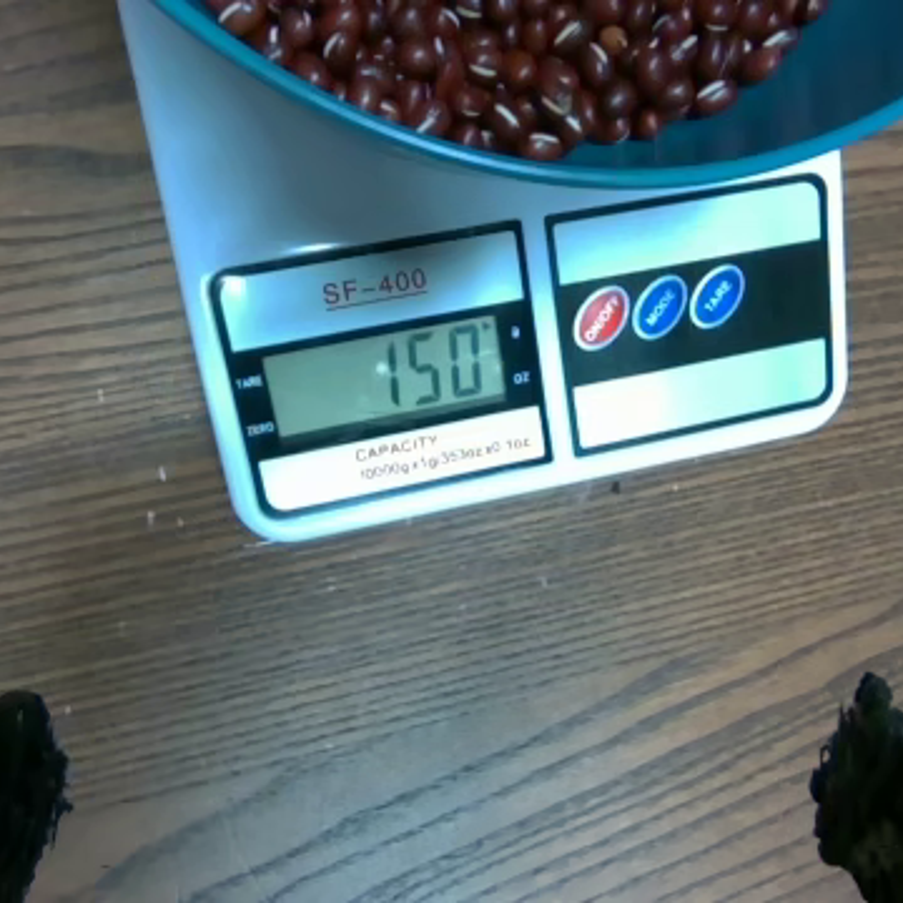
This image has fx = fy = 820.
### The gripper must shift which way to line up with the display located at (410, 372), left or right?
left

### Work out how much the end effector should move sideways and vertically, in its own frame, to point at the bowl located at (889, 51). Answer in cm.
It's 6.4 centimetres to the right and 7.3 centimetres up in the gripper's frame.

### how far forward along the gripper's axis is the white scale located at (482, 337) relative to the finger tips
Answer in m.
0.107 metres more.

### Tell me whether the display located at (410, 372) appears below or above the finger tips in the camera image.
The display located at (410, 372) appears above the finger tips in the camera image.

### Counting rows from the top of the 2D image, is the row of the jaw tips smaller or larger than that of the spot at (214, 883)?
The row number is smaller for the jaw tips.

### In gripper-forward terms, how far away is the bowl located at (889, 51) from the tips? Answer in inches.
2.4 inches forward.

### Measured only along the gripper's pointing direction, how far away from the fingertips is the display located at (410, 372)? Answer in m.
Around 0.102 metres forward.

